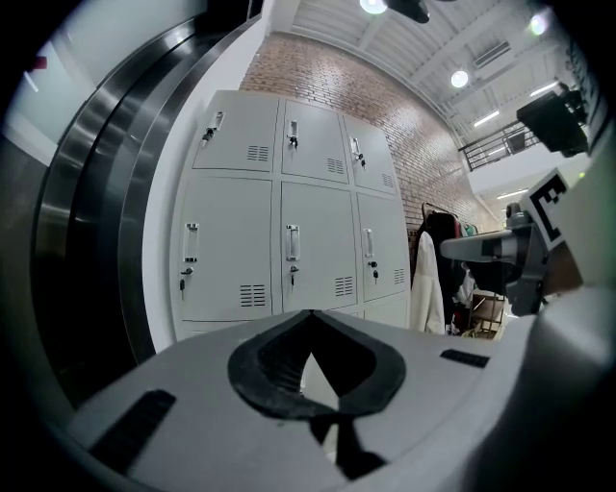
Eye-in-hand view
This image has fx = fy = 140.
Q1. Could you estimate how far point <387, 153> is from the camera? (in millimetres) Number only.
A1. 647

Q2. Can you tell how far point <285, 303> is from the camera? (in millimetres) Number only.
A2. 397

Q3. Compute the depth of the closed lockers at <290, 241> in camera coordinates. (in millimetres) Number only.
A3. 424

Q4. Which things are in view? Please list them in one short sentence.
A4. The view includes grey lockers with keys, a brick wall, hanging clothes, ceiling lights, a robotic arm and a black-and-white marker.

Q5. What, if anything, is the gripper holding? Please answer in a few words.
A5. Nothing.

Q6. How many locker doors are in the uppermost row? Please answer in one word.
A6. Three

